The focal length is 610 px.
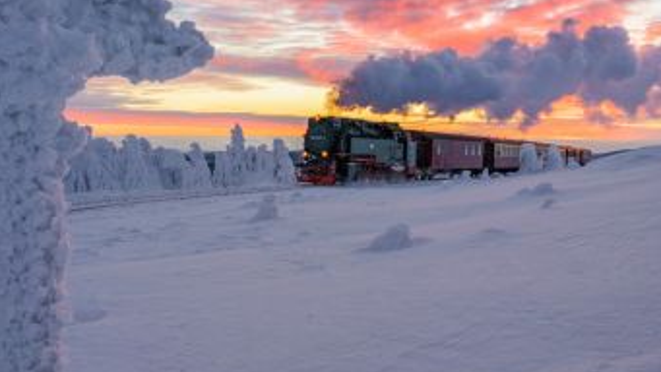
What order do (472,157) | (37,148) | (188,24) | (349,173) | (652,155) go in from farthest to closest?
1. (472,157)
2. (349,173)
3. (652,155)
4. (188,24)
5. (37,148)

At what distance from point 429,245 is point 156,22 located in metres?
8.33

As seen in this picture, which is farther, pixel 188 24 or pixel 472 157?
pixel 472 157

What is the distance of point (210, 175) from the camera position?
2363 inches

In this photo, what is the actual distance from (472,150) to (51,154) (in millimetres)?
42846

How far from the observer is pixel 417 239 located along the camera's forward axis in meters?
12.5

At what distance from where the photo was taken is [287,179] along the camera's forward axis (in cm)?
5522

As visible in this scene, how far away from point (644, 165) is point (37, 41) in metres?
24.8

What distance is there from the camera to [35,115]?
3.78 m

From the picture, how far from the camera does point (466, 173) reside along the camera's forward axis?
41.5 m

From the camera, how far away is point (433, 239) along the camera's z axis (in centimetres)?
1261

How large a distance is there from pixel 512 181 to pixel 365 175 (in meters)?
9.86

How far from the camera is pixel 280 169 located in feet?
192

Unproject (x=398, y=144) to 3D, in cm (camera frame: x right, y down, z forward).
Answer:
(401, -253, 3734)

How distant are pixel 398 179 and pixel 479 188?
12.7m

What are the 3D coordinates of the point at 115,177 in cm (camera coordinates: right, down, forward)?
(-2029, -81, 5619)

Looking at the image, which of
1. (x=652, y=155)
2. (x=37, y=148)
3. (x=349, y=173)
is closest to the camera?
(x=37, y=148)

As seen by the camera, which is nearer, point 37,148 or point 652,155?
point 37,148

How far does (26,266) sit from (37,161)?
68 centimetres

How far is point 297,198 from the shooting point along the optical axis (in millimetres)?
26367

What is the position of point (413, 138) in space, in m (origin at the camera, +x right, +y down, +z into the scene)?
(5.11, -2.99, 38.76)

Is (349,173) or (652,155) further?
(349,173)

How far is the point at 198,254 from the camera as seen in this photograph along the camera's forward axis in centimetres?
1348
